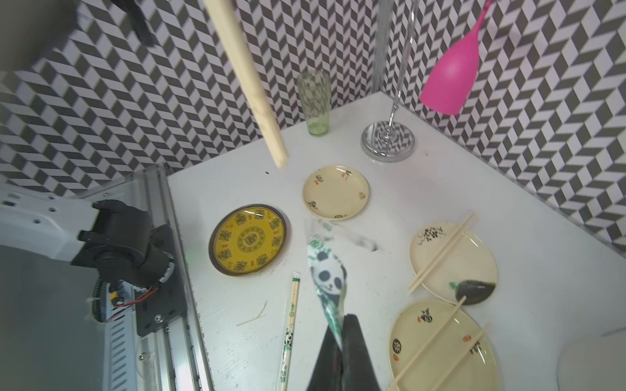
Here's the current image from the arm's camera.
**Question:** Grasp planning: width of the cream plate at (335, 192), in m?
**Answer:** About 0.16 m

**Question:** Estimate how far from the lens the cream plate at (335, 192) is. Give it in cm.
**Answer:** About 53 cm

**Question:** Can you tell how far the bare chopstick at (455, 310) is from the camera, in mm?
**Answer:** About 368 mm

